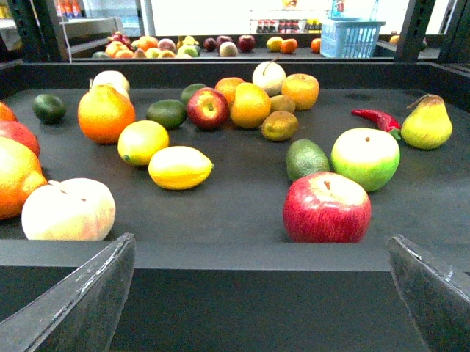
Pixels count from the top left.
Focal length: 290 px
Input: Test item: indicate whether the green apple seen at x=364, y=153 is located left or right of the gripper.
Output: right
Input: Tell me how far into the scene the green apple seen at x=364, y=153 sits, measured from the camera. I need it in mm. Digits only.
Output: 362
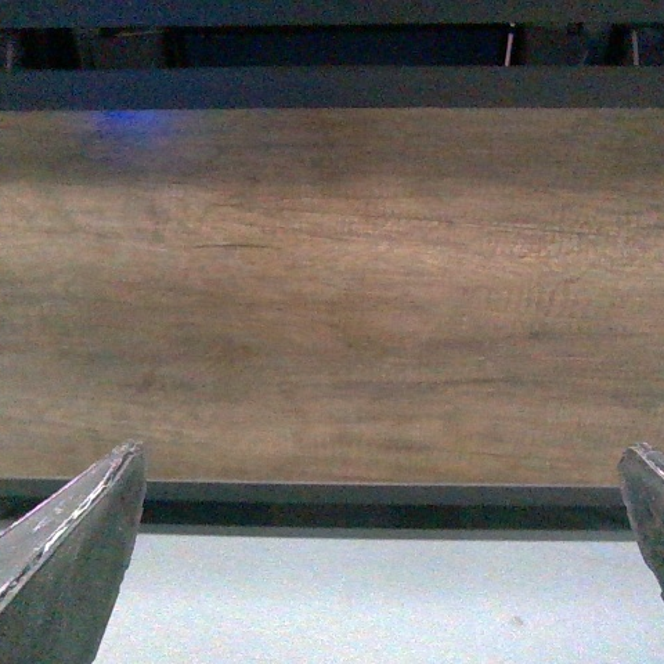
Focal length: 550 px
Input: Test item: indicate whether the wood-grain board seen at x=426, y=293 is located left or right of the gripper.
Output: right
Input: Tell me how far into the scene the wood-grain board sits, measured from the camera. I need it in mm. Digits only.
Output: 484
